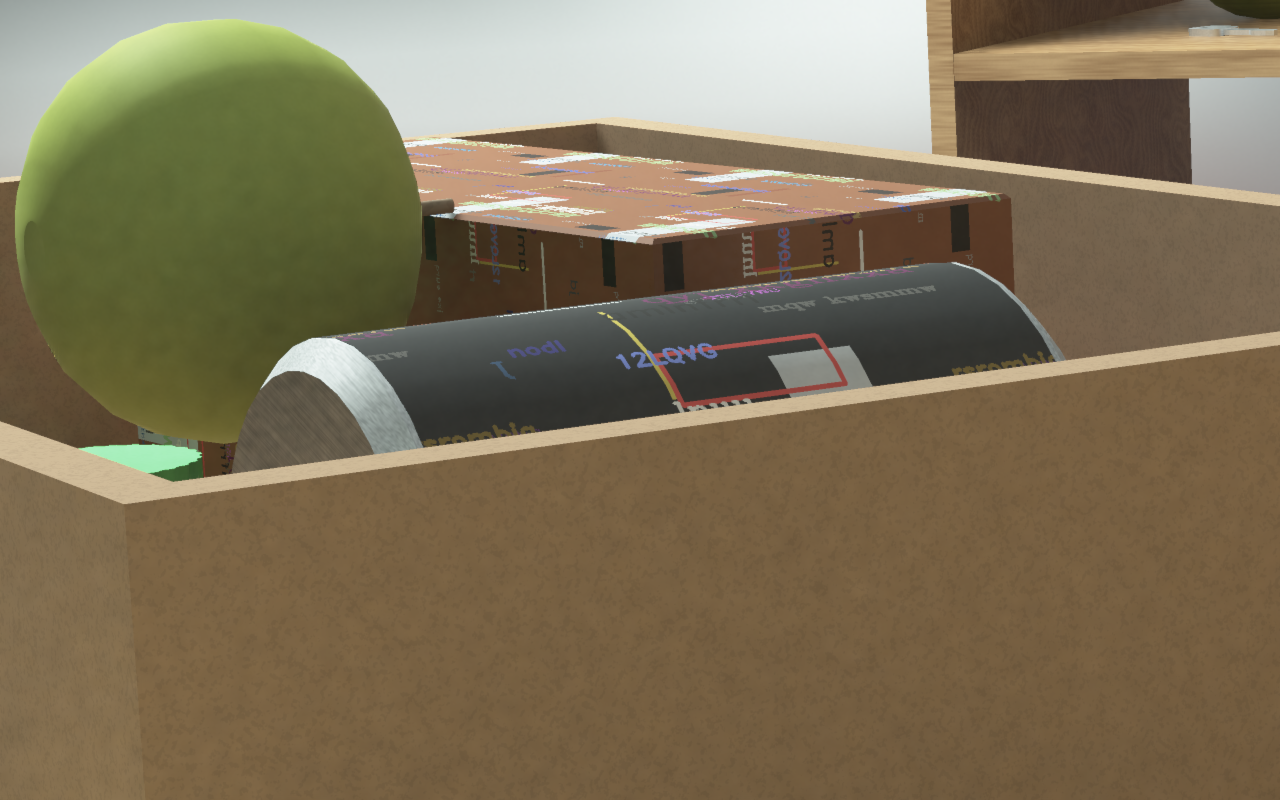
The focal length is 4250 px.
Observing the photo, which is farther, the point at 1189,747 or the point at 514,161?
the point at 514,161

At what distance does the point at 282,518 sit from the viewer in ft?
1.592

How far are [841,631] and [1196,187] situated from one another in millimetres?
231

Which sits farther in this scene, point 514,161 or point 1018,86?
point 1018,86

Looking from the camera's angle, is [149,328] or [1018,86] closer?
[149,328]

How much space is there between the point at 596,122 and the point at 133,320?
0.263 meters

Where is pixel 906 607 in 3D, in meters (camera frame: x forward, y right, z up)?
(0.526, 0.033, -0.026)

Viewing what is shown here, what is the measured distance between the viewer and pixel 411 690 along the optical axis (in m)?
0.495

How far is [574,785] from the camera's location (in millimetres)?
507

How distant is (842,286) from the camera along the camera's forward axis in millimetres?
615

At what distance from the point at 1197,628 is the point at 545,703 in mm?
94

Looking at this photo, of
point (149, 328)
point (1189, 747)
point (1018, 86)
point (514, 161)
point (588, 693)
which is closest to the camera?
point (588, 693)

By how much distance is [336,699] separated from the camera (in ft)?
1.611

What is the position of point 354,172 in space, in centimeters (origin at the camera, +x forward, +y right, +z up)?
(67.2, -4.5, 3.6)

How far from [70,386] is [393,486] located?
384 mm

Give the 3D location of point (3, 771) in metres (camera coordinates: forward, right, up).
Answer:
(0.526, -0.079, -0.046)

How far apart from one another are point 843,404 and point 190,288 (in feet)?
0.570

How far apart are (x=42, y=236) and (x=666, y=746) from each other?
20.4 centimetres

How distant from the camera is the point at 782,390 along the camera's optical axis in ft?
1.934

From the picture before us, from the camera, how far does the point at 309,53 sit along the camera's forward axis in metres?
0.683

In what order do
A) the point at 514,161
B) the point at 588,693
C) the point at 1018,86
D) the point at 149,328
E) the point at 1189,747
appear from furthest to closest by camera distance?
the point at 1018,86 → the point at 514,161 → the point at 149,328 → the point at 1189,747 → the point at 588,693

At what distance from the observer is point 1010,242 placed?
701 millimetres

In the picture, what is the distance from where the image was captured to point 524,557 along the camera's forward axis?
50.0 cm
